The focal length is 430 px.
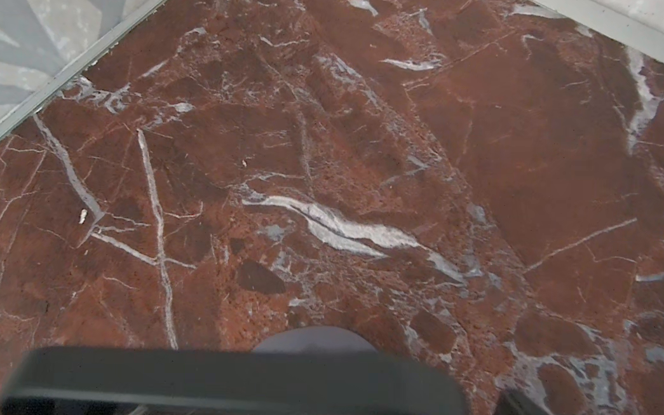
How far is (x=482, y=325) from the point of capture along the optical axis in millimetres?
215

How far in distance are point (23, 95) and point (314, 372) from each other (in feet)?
1.374

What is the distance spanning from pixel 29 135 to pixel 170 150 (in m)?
0.112

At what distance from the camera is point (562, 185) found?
0.776 feet

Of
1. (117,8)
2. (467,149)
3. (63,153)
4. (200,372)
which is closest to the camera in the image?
(200,372)

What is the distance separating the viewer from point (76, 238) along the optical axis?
24.7 centimetres

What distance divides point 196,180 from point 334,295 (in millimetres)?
106

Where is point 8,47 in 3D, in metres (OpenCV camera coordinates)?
(-0.269, -0.124, 0.319)

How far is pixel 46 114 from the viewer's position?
0.931 ft

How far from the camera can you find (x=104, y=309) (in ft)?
0.755

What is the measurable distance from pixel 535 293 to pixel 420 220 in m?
0.061

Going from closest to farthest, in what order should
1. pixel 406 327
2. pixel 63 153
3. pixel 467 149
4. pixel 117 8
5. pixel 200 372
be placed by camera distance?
pixel 200 372
pixel 406 327
pixel 467 149
pixel 63 153
pixel 117 8

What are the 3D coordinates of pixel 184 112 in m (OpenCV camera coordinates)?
(-0.100, -0.060, 0.274)

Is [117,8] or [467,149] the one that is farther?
[117,8]

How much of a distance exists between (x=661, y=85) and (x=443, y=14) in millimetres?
124

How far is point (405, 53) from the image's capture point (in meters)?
0.275

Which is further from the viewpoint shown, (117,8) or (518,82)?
(117,8)

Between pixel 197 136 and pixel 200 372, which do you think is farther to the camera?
pixel 197 136

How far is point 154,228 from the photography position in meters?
0.246

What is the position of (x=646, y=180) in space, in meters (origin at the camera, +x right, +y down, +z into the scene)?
(0.156, -0.014, 0.234)

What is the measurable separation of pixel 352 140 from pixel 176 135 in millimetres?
114

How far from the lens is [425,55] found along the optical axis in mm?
274

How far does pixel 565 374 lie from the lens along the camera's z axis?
8.10 inches
